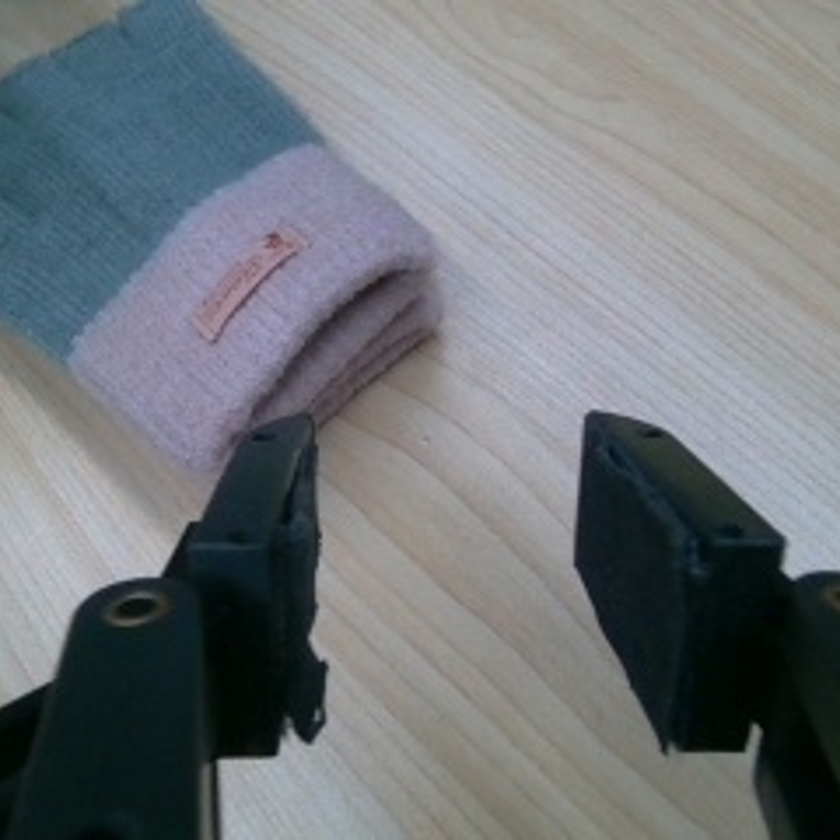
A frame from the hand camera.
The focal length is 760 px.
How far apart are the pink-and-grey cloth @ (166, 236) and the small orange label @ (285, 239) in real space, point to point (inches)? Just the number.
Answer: 1.4
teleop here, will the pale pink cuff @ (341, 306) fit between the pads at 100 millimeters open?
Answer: yes
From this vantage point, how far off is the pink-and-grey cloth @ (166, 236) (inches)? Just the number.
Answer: 7.4
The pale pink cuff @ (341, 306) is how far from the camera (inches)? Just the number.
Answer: 6.8
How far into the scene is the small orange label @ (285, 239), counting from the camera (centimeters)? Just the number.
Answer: 17.3
